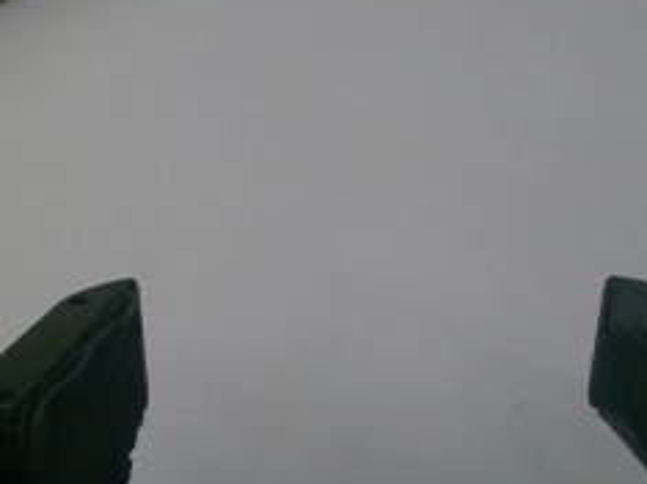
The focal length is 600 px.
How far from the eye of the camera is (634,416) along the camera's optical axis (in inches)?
3.38

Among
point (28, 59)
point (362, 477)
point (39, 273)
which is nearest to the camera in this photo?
point (362, 477)

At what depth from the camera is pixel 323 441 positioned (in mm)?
141

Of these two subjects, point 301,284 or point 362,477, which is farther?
point 301,284

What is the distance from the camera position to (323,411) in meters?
0.15

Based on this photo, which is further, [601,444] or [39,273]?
[39,273]

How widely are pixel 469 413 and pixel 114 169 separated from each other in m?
0.16

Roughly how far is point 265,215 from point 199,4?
185mm

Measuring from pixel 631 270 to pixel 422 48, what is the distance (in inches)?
5.77

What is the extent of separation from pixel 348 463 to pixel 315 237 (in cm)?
7.7

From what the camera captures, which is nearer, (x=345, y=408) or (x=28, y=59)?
(x=345, y=408)

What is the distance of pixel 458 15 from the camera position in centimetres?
29.2

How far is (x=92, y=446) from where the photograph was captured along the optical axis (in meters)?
0.07

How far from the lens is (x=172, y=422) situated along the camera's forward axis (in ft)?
0.49

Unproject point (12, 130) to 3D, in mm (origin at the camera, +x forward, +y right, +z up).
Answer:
(257, -133, 48)

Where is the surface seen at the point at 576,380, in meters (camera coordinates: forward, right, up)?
(0.147, 0.063, -0.034)

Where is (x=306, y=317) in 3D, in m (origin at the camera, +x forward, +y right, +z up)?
(0.169, -0.005, -0.022)

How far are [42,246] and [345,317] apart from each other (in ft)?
0.36

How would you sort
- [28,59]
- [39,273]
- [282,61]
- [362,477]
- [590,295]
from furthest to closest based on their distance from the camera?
[28,59] → [282,61] → [39,273] → [590,295] → [362,477]

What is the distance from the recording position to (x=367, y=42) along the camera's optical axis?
0.921ft

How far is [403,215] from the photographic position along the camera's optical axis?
0.639 feet

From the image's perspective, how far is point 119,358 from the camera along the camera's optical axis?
8.5 cm
